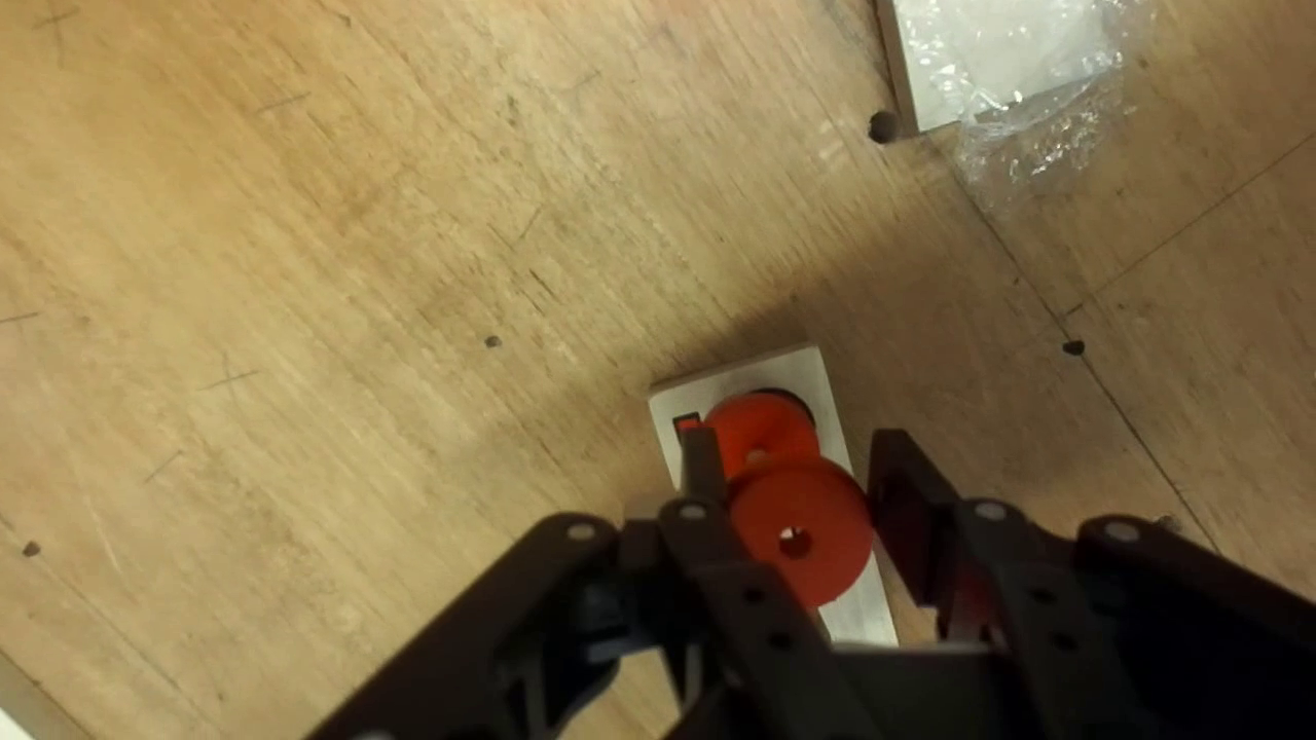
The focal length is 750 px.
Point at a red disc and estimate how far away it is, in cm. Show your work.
Location: (797, 496)
Edges: (751, 466), (859, 574)
Apparent span = √((859 − 751)² + (574 − 466)²) = 153 px
Actual span ≈ 3.2 cm
Depth = focal length × actual span ÷ apparent span = 750 × 3.2 ÷ 153 = 15.7 cm
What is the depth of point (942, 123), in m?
0.207
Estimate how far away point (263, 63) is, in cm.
21.7
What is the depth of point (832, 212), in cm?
22.5
